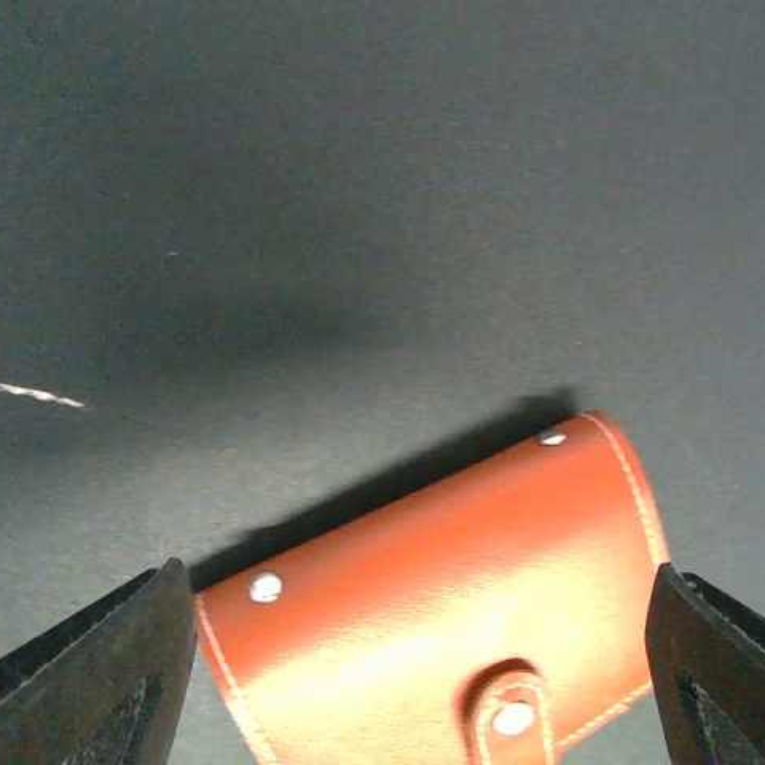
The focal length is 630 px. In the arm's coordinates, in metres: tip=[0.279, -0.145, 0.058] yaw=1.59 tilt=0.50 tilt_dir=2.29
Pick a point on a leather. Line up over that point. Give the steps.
Leather: pixel (509, 572)
Where the gripper would land: (346, 518)
Error right in the picture ≈ 0.033 m
Error up in the picture ≈ -0.012 m
Picture right, in the arm's axes = (cos(yaw), sin(yaw)) = (cos(1.59), sin(1.59)) = (-0.019, 1.000)
Picture up, in the arm's axes = (-sin(yaw), cos(yaw)) = (-1.000, -0.019)
Move = error right · picture right + error up · picture up = 0.033 · (-0.019, 1.000) + (-0.012) · (-1.000, -0.019) = (0.011, 0.033) m
New position = tip + move = (0.279, -0.145) + (0.011, 0.033) = (0.290, -0.112) m
Length of the move = √(0.011² + 0.033²) = 0.035 m
Lined up to begin with (within 0.02 m)? 0.035 ≥ 0.02, so no
